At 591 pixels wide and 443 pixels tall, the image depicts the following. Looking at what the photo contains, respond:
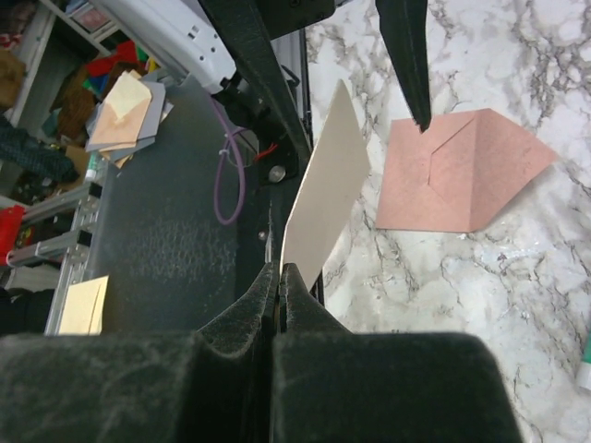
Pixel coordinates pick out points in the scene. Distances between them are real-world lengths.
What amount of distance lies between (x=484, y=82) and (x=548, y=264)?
0.249 meters

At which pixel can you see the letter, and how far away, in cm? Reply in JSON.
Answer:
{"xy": [328, 185], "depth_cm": 17.1}

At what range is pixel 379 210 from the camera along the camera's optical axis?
0.470 meters

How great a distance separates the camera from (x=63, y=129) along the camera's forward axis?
2.140 m

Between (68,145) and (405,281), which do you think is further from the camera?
(68,145)

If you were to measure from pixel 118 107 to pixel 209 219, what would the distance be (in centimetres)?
44.9

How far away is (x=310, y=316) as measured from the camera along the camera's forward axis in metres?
0.089

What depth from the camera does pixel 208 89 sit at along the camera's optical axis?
49.0 centimetres

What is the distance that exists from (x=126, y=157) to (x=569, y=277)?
2.665ft

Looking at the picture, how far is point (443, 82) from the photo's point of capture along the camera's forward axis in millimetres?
497

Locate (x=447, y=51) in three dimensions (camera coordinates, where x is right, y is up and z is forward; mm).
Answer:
(213, 247, 513)

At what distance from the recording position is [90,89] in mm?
2258

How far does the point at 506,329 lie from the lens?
358 millimetres

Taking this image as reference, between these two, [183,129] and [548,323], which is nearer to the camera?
[548,323]

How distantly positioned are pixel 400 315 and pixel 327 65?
0.433 metres

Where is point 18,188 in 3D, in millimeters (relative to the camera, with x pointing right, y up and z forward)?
(-1599, 202, 2039)

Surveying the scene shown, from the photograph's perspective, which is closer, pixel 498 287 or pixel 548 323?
pixel 548 323

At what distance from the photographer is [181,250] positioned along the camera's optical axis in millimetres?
617
